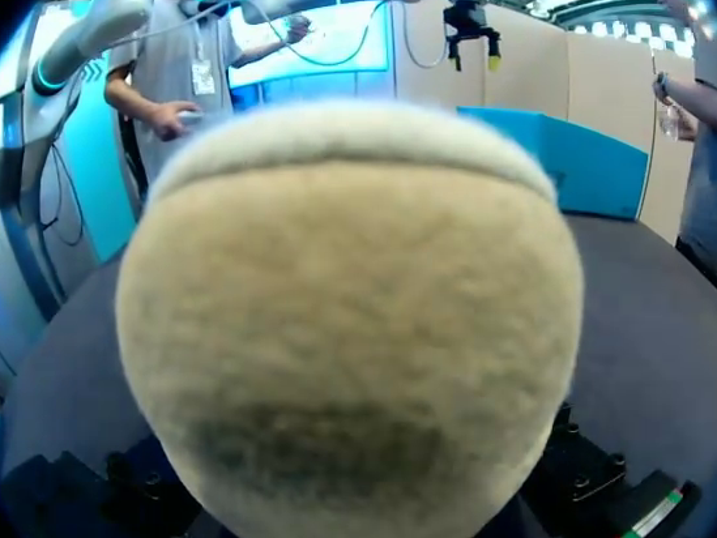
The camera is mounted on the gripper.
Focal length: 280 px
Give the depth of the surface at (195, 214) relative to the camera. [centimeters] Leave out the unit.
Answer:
3.0
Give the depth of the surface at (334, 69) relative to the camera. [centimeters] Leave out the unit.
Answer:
144.4
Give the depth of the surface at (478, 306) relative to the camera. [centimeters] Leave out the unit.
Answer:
3.0
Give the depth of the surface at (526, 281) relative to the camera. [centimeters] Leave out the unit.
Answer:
3.0
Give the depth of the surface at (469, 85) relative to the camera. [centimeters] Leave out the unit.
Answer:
152.0
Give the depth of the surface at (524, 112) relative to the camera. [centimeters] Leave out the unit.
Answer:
29.8
